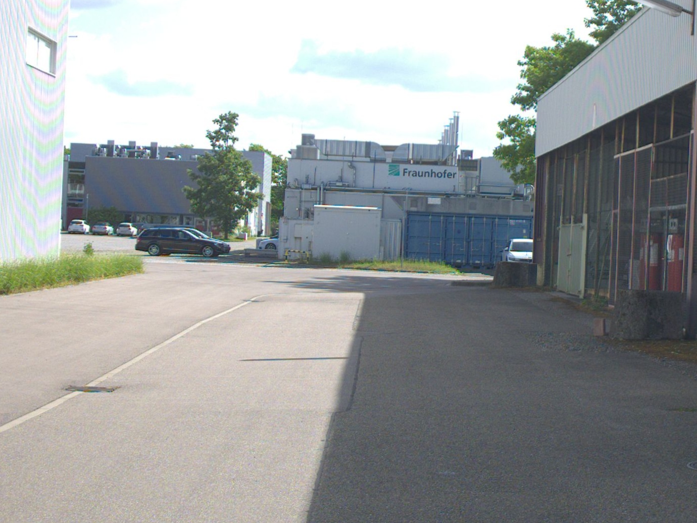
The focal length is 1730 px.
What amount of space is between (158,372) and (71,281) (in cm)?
2005

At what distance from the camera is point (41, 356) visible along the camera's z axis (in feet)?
66.2

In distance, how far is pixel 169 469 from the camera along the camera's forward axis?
1110 cm

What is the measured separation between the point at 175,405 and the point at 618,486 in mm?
5837

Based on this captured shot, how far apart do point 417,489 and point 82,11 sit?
43.7 m

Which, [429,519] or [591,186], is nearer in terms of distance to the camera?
[429,519]

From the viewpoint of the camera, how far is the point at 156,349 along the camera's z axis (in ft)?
73.0

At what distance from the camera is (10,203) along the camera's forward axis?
4343 centimetres

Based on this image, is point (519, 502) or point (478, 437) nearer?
point (519, 502)

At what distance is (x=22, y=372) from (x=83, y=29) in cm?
3533

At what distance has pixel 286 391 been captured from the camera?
54.3 ft

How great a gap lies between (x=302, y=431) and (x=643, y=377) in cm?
672

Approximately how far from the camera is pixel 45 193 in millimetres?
47989

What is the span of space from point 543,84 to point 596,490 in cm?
4972

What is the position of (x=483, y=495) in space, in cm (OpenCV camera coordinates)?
(78, 134, 999)

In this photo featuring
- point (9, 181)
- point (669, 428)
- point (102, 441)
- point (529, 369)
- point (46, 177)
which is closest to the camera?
point (102, 441)

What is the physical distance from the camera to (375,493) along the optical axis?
10059 millimetres

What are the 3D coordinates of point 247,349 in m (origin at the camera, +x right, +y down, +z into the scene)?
(-1.32, 1.13, 22.55)

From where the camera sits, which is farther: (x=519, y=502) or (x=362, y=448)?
(x=362, y=448)

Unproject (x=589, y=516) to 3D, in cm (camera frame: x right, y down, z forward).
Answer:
(132, 139, 945)

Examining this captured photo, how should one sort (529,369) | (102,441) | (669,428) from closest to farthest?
(102,441)
(669,428)
(529,369)

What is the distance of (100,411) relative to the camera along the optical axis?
15.0m

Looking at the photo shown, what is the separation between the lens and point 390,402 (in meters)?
15.4
